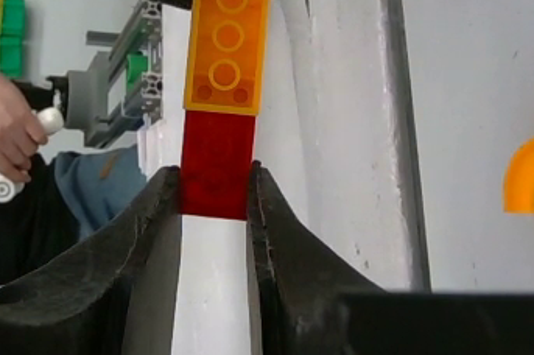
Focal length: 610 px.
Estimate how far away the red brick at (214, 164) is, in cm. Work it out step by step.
Actual size: about 1.5 cm
Opposite edges: (181, 162), (249, 168)
Size in the image = sqrt((249 - 181)^2 + (168 - 162)^2) = 68 px
Distance from the camera = focal length * actual size / size in the image = 610 * 1.5 / 68 = 13.5 cm
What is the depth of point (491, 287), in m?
0.29
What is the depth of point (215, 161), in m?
0.14
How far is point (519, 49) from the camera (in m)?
0.28
